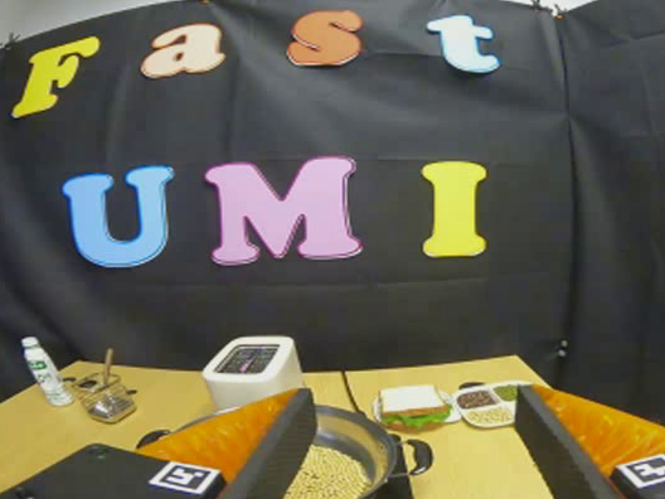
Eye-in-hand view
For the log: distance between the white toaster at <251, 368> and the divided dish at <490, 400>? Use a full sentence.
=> Between the white toaster at <251, 368> and the divided dish at <490, 400>, the distance is 41 centimeters.
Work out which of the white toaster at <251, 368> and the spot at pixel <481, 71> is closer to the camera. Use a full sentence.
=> Out of the white toaster at <251, 368> and the spot at pixel <481, 71>, closest to the camera is the white toaster at <251, 368>.
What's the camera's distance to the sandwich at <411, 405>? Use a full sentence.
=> From where the picture was taken, the sandwich at <411, 405> is about 53 centimeters away.
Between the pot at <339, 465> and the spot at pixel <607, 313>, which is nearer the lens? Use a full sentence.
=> Comparing the spot at pixel <607, 313> with the pot at <339, 465>, the nearer to the camera is the pot at <339, 465>.
